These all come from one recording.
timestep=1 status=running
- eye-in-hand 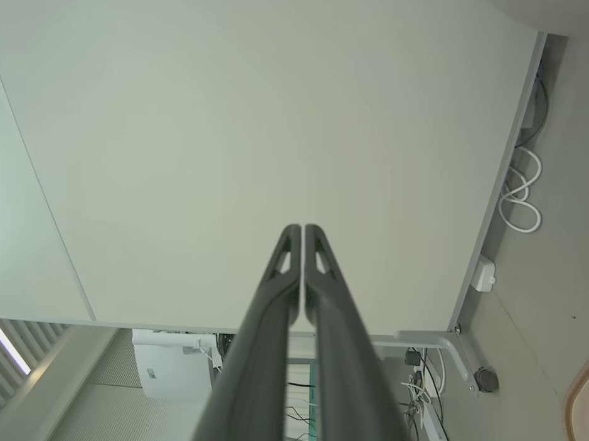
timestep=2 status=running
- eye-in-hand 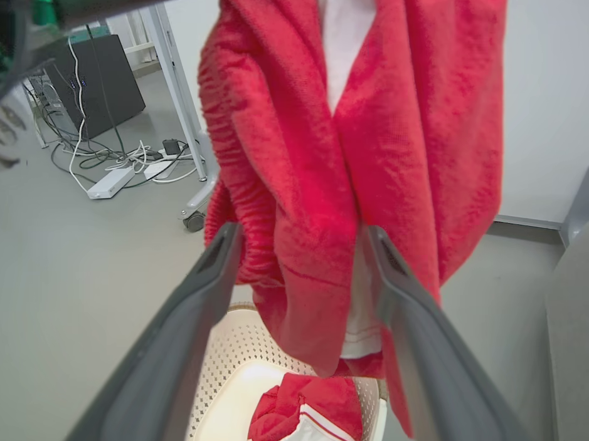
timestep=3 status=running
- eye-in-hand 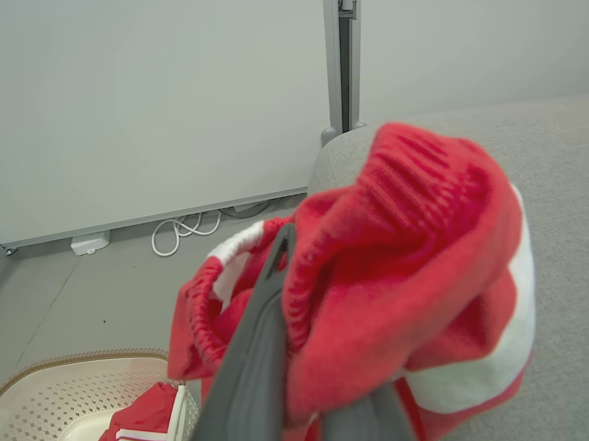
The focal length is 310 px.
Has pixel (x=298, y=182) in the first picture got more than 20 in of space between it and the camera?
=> Yes
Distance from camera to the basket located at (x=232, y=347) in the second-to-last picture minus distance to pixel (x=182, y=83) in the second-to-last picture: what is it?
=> -12 in
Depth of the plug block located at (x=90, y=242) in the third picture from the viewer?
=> 34 in
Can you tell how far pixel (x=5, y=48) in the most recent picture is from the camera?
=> 22 in
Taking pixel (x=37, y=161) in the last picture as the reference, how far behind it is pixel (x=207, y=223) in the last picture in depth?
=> 8 in
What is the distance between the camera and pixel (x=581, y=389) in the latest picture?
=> 6 in
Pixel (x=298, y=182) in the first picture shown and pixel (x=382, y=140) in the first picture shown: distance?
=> 9 in
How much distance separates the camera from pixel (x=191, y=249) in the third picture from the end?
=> 34 in
